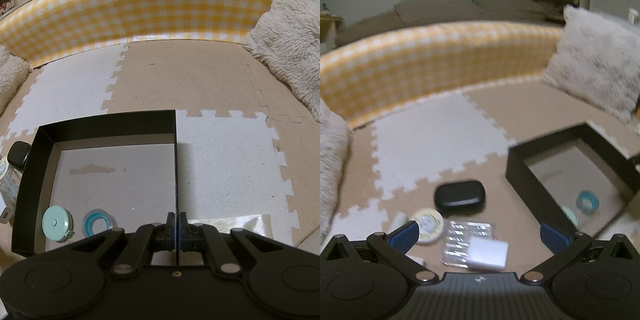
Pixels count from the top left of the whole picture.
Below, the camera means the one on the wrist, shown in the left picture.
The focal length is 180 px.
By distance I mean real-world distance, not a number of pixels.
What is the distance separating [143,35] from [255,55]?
30.6cm

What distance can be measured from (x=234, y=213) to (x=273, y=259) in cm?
17.0

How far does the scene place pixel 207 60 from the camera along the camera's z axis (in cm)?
36.4

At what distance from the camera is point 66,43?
425 millimetres

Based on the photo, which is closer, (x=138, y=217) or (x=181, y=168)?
(x=138, y=217)

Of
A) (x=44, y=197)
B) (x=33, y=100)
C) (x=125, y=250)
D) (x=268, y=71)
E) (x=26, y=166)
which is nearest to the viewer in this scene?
(x=125, y=250)

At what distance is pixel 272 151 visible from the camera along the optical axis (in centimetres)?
24.4

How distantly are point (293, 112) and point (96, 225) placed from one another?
38.7cm

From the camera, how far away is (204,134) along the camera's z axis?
0.269 metres

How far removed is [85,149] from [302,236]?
13.76 inches

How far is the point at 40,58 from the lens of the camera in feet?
1.503

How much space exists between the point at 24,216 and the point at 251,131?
35.4 centimetres

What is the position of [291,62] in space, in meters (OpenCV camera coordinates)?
(0.258, -0.208, 0.261)

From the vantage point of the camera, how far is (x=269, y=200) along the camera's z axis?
21.1 centimetres

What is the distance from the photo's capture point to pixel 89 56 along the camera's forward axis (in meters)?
0.434

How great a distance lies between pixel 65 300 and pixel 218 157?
24.3 cm

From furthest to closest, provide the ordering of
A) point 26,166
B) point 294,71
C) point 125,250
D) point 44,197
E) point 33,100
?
point 33,100 → point 294,71 → point 44,197 → point 26,166 → point 125,250

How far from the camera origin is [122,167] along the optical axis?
9.96 inches

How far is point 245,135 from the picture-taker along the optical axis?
0.261 m

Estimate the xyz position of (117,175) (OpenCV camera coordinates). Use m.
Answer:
(-0.059, 0.021, 0.248)

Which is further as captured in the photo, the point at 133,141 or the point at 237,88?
the point at 237,88

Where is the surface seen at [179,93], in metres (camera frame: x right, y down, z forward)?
(0.034, -0.122, 0.317)

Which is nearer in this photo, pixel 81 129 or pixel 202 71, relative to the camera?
pixel 81 129
